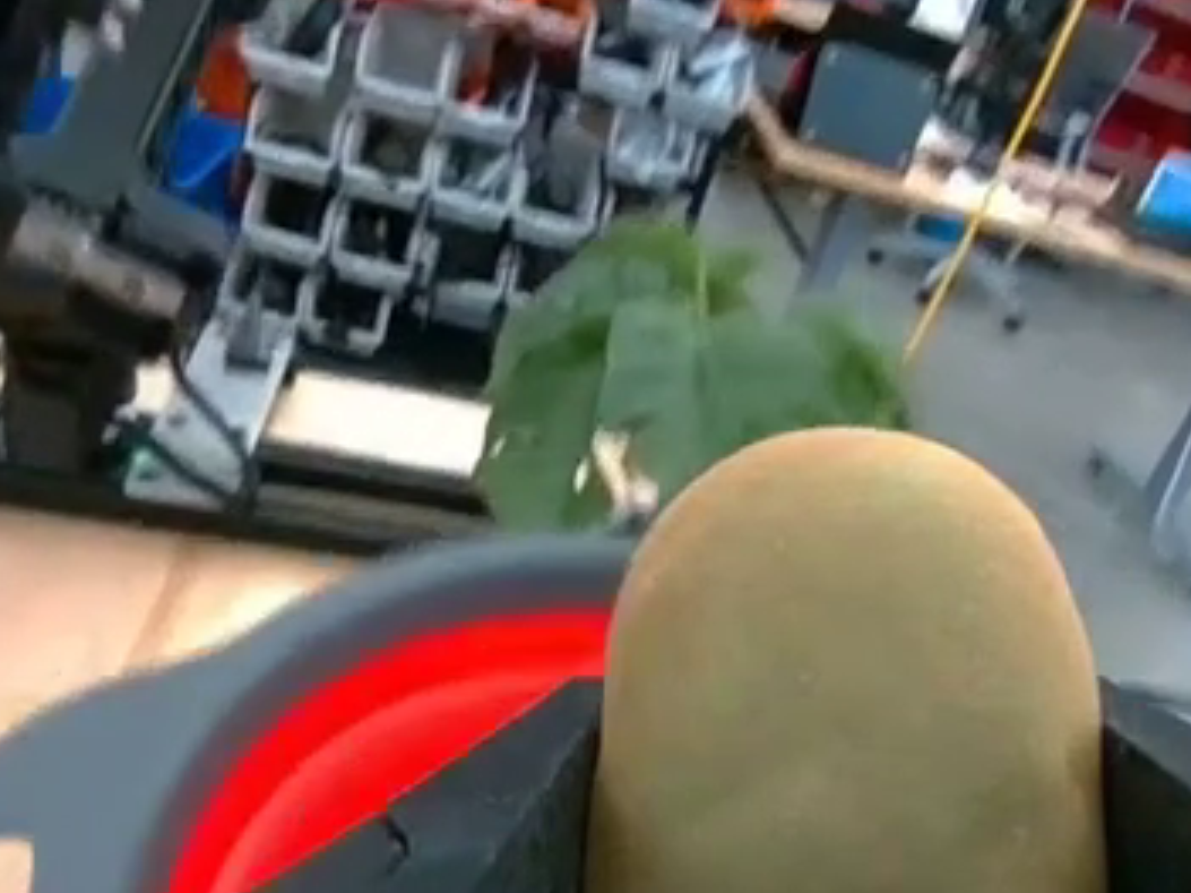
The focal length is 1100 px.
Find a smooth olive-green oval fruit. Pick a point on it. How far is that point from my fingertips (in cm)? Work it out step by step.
Where the fingertips would meet: pixel (822, 718), depth ~ 10.9 cm
Smooth olive-green oval fruit: pixel (843, 884), depth ~ 8.3 cm
Ahead = object depth - fingertip depth = 8.3 - 10.9 = -2.6 cm
Right of the fingertips ~ -0.1 cm
Down from the fingertips ~ 0.8 cm
Distance = sqrt(ahead**2 + right**2 + down**2) = sqrt((-2.6)**2 + (-0.1)**2 + 0.8**2) = 2.7 cm
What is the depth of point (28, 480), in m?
0.511
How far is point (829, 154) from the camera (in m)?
2.088
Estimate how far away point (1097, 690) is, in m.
0.096
